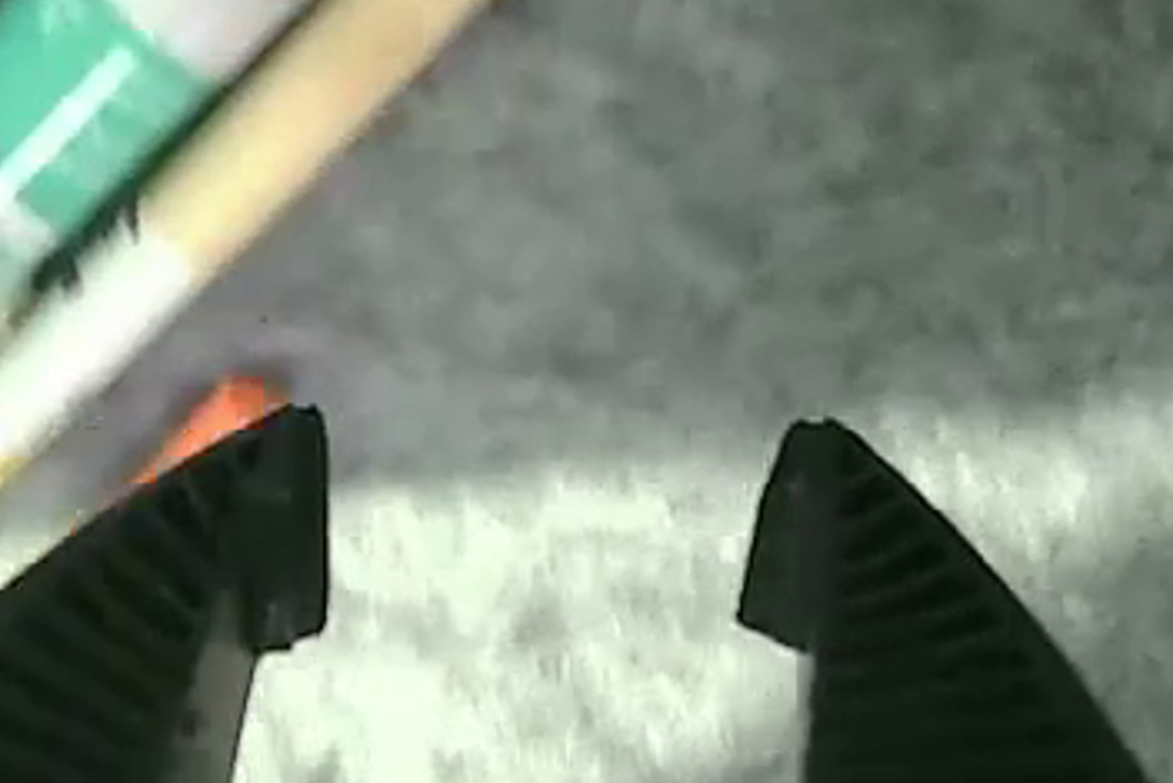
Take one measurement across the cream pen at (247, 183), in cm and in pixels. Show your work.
True size ≈ 1.2 cm
Edge pixels: (198, 134), (281, 216)
Size in pixels = sqrt((281 - 198)^2 + (216 - 134)^2) = 117 px
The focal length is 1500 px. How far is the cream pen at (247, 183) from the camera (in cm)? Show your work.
Depth = focal length * true size / size in pixels = 1500 * 1.2 / 117 = 15.4 cm
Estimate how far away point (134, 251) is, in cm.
15.6
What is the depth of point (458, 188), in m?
0.16
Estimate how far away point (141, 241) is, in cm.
15.6
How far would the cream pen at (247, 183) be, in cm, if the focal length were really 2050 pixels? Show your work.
Depth = focal length * true size / size in pixels = 2050 * 1.2 / 117 = 21.0 cm
